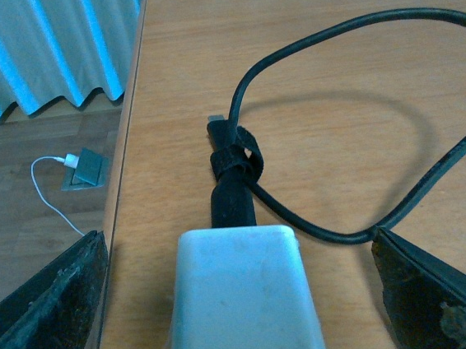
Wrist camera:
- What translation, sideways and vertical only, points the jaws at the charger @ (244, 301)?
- Right by 0.2 centimetres; down by 0.1 centimetres
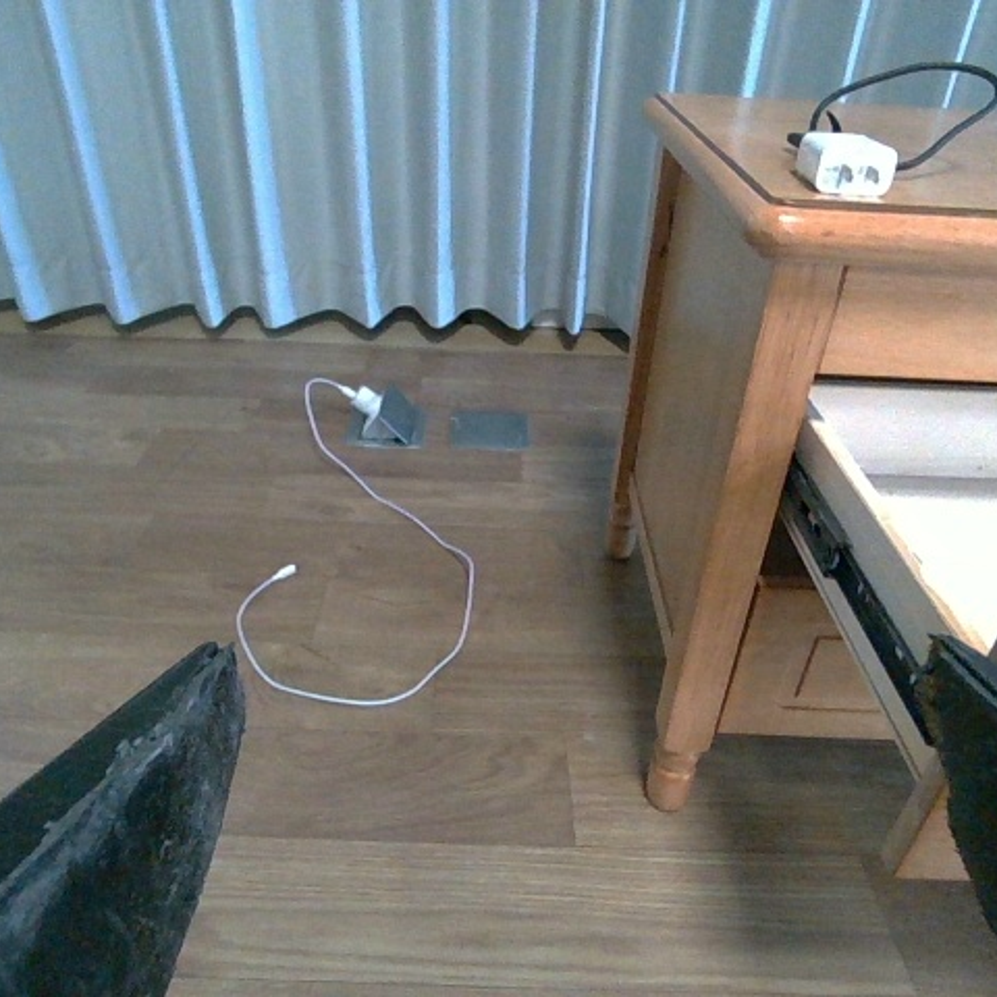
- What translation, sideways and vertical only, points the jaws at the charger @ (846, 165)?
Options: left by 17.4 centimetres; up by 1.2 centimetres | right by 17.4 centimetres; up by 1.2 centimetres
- right by 17.4 centimetres; up by 1.2 centimetres
